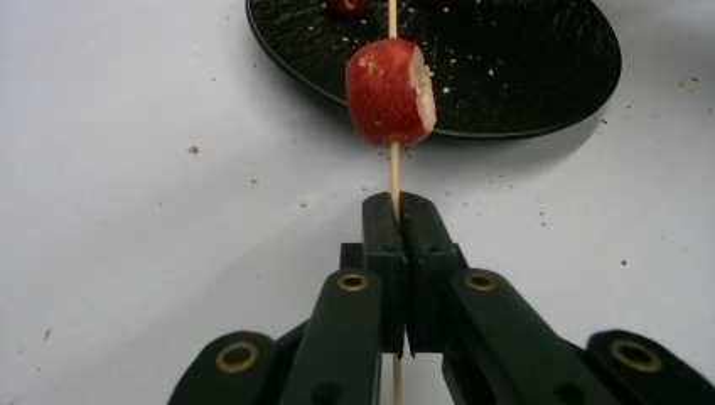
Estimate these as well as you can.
Prompt: What's the red hawthorn-like fruit at (x=388, y=81)'s width (centimeters)? Leave out the unit.
Response: 2.2

Prompt: Tell me the distance from the viewpoint to the black plate at (x=521, y=54). [centimeters] Leave out the unit.
Response: 20.8

